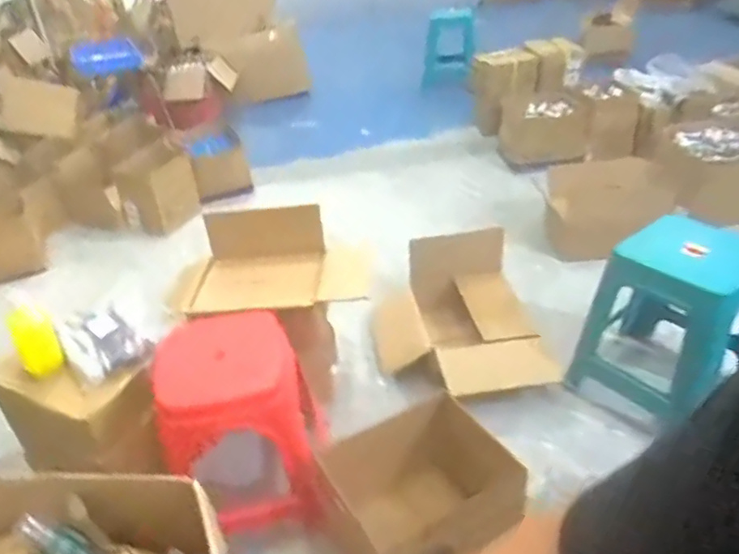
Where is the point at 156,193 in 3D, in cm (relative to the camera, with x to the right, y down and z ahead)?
(-85.3, -33.6, 227.2)

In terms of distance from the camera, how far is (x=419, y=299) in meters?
1.74

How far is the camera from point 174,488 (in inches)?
36.85

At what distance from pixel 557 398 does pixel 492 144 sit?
1.58 metres

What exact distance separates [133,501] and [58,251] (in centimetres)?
150.8

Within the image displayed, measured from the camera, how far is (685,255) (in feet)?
4.49

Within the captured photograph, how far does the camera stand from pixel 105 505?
3.102 feet

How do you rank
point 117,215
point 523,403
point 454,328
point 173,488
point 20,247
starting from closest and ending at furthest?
point 173,488 < point 523,403 < point 454,328 < point 20,247 < point 117,215

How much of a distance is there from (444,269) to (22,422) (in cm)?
116.4

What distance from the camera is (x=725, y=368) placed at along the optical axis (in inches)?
62.78

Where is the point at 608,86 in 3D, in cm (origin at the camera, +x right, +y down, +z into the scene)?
(104.1, -83.7, 262.7)

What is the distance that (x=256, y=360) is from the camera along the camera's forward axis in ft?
3.98

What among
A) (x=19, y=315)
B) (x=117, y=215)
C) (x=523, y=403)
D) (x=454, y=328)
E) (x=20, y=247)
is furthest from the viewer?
(x=117, y=215)

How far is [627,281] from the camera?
142.4 centimetres

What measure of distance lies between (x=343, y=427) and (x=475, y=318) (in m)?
0.51

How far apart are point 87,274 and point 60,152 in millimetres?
654

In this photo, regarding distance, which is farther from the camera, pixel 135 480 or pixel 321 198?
pixel 321 198

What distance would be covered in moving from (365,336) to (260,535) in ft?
2.30

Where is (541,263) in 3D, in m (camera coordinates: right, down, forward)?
(0.581, -0.046, 2.019)

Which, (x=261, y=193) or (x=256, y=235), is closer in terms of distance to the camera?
(x=256, y=235)

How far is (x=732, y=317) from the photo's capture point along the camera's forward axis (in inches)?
55.94

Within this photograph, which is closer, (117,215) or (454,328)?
(454,328)

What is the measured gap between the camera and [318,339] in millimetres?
1405
